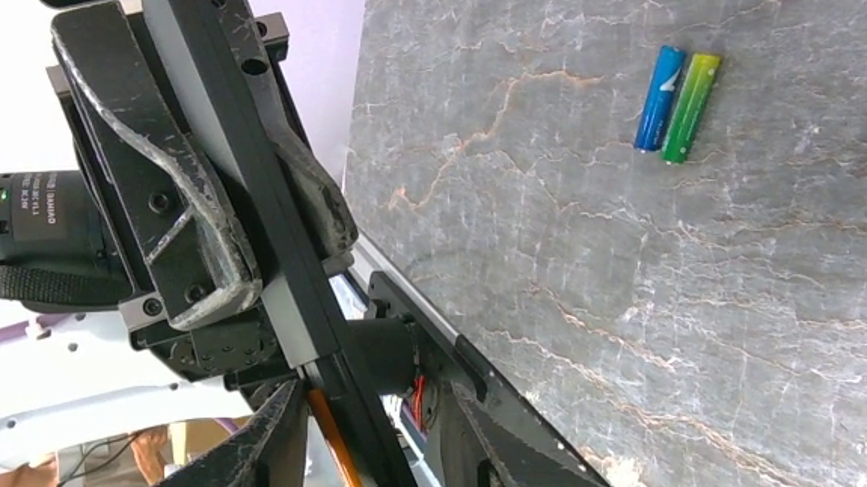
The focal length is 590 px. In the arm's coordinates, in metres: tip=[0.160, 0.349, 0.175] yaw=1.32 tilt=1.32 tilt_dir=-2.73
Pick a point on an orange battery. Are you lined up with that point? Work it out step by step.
Orange battery: pixel (350, 474)
Spot straight below the gripper: (789, 365)
Gap right in the image ≈ 0.010 m, after correcting for the viewing angle (in raw pixels, the point is left of the landing spot)
Gap up in the image ≈ -0.017 m
Image right, in the arm's axes = (cos(yaw), sin(yaw)) = (cos(1.32), sin(1.32)) = (0.248, 0.969)
Image up, in the arm's axes = (-sin(yaw), cos(yaw)) = (-0.969, 0.248)
Move = gap right · image right + gap up · image up = 0.010 · (0.248, 0.969) + (-0.017) · (-0.969, 0.248) = (0.019, 0.005) m
Target = tip + move = (0.160, 0.349) + (0.019, 0.005) = (0.179, 0.354) m
Length of the move = √(0.019² + 0.005²) = 0.01965 m
Lined up (within 0.02 m)? 0.01965 < 0.02, so yes
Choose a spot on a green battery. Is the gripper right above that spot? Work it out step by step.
Green battery: pixel (689, 107)
Spot straight below the gripper: (789, 365)
Gap right in the image ≈ -0.034 m
Gap up in the image ≈ 0.103 m
Image right, in the arm's axes = (cos(yaw), sin(yaw)) = (cos(1.32), sin(1.32)) = (0.248, 0.969)
Image up, in the arm's axes = (-sin(yaw), cos(yaw)) = (-0.969, 0.248)
Move = gap right · image right + gap up · image up = -0.034 · (0.248, 0.969) + 0.103 · (-0.969, 0.248) = (-0.108, -0.007) m
Target = tip + move = (0.160, 0.349) + (-0.108, -0.007) = (0.052, 0.342) m
Length of the move = √((-0.108)² + (-0.007)²) = 0.108 m
Lined up (within 0.02 m)? 0.108 ≥ 0.02, so no
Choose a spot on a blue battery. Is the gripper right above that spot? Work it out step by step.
Blue battery: pixel (655, 95)
Spot straight below the gripper: (789, 365)
Gap right in the image ≈ -0.050 m
Gap up in the image ≈ 0.113 m
Image right, in the arm's axes = (cos(yaw), sin(yaw)) = (cos(1.32), sin(1.32)) = (0.248, 0.969)
Image up, in the arm's axes = (-sin(yaw), cos(yaw)) = (-0.969, 0.248)
Move = gap right · image right + gap up · image up = -0.050 · (0.248, 0.969) + 0.113 · (-0.969, 0.248) = (-0.122, -0.020) m
Target = tip + move = (0.160, 0.349) + (-0.122, -0.020) = (0.038, 0.329) m
Length of the move = √((-0.122)² + (-0.020)²) = 0.124 m
Lined up (within 0.02 m)? 0.124 ≥ 0.02, so no
